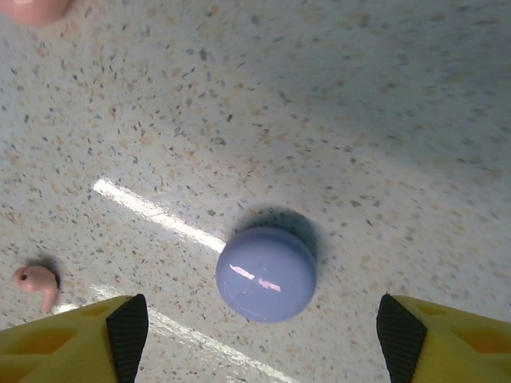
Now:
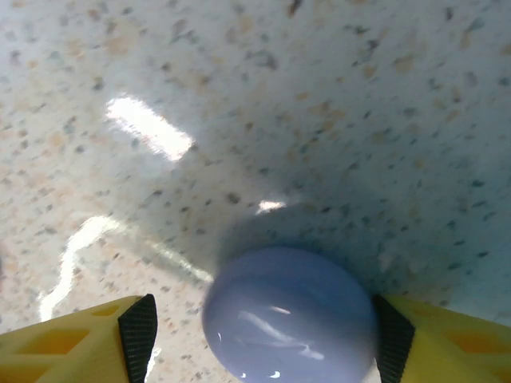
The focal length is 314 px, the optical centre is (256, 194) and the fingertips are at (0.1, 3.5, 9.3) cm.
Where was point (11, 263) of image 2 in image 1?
[68, 280]
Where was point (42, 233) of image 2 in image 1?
[94, 253]
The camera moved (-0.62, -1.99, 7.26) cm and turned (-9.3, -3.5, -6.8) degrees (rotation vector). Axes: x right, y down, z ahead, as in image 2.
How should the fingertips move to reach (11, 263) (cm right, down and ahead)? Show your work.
Match in image 1: (68, 280)
Lens distortion: small
Without the rotation = (68, 280) rotated by (9.3, 3.5, 6.8) degrees = (92, 205)
Shift in x = 92 - 11 = 81 px
Pixels from centre = 92 - 256 = -164 px
Depth = (focal length * move right - pixels from centre * move ahead) / shift = (314 * (-0.62) - (-164) * 7.26) / 81 = (-194.68 - (-1190.64)) / 81 = 995.96 / 81 = 12.3 cm
Right of the camera = (x - centre x) * depth / focal length = (11 - 256) * 12.3 / 314 = -9.6 cm
Down from the camera = (y - centre y) * depth / focal length = (263 - 194) * 12.3 / 314 = 2.7 cm
From the fingertips = (right, down, depth) - fingertips = (-9.6, 2.7, 12.3) - (0.1, 3.5, 9.3) = (-9.7, -0.8, 3.0) cm
Between the fingers? no
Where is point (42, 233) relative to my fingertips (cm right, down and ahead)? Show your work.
Match in image 1: (94, 253)
Lens distortion: small
Without the rotation = (94, 253) rotated by (9.3, 3.5, 6.8) degrees = (117, 183)
Shift in x = 117 - 42 = 75 px
Pixels from centre = 117 - 256 = -139 px
Depth = (focal length * move right - pixels from centre * move ahead) / shift = (314 * (-0.62) - (-139) * 7.26) / 75 = (-194.68 - (-1009.14)) / 75 = 814.46 / 75 = 10.9 cm
Right of the camera = (x - centre x) * depth / focal length = (42 - 256) * 10.9 / 314 = -7.4 cm
Down from the camera = (y - centre y) * depth / focal length = (233 - 194) * 10.9 / 314 = 1.4 cm
From the fingertips = (right, down, depth) - fingertips = (-7.4, 1.4, 10.9) - (0.1, 3.5, 9.3) = (-7.5, -2.1, 1.6) cm
Between the fingers? no
